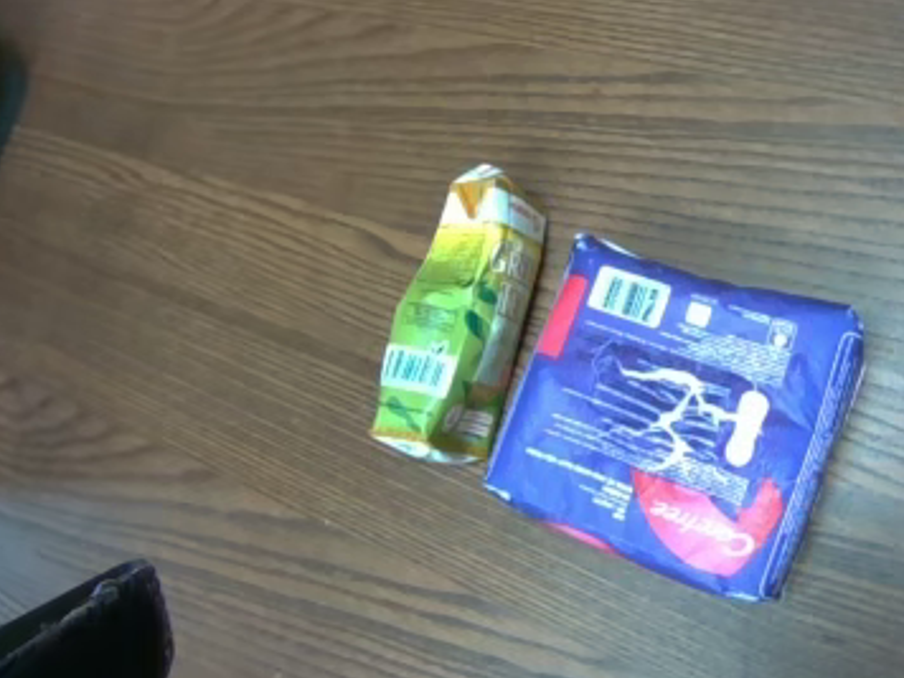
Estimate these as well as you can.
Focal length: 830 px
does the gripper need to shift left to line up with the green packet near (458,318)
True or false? True
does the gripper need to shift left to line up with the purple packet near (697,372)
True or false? False
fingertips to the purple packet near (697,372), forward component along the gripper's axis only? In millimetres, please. 217 millimetres
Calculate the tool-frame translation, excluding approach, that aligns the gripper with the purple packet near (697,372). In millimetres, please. 53 millimetres right and 89 millimetres down
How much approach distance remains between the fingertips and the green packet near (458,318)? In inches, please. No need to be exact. 11 inches
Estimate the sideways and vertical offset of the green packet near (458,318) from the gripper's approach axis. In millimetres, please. 49 millimetres left and 91 millimetres down
